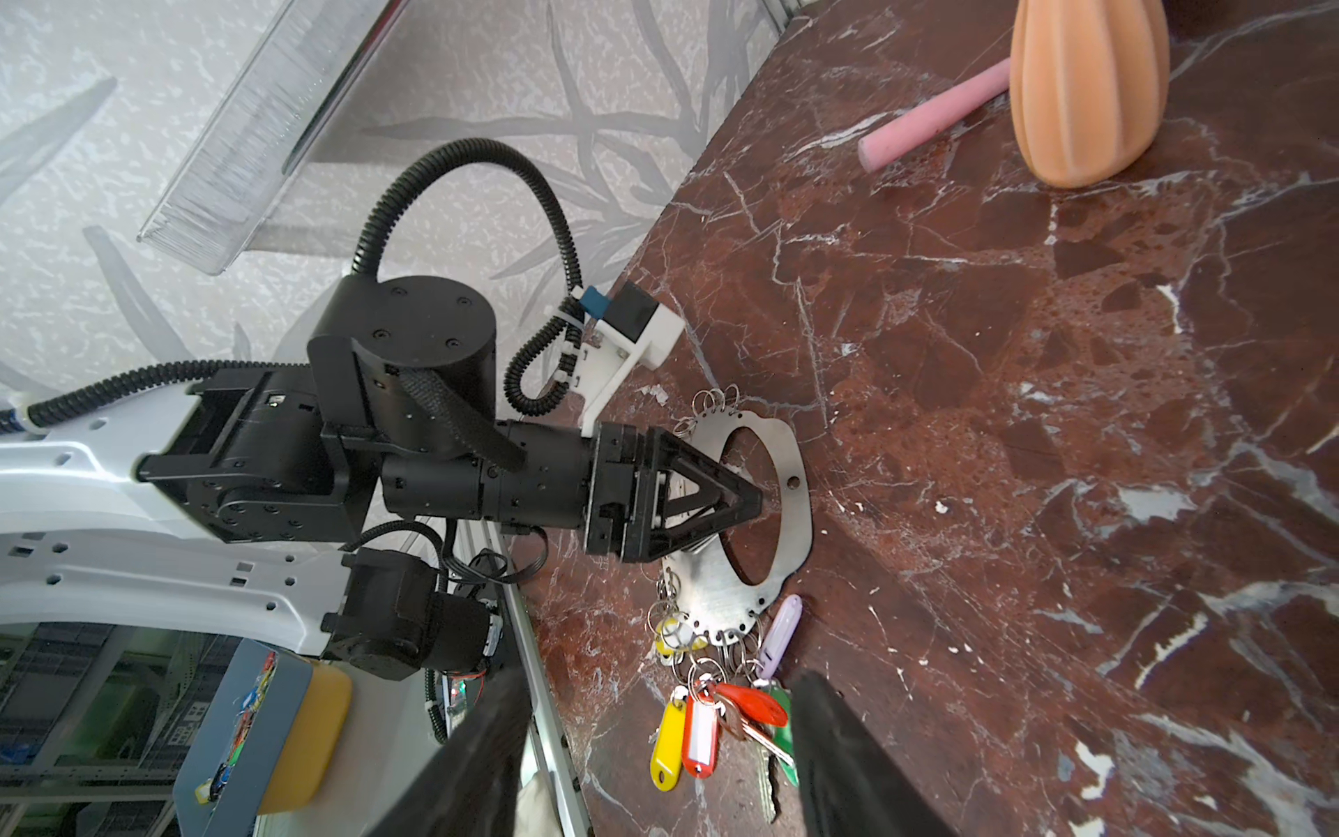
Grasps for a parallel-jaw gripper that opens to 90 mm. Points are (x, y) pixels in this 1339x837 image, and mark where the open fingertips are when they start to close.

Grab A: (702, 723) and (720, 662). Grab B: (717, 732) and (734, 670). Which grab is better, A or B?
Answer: B

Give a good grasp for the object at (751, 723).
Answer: [[708, 672], [813, 748]]

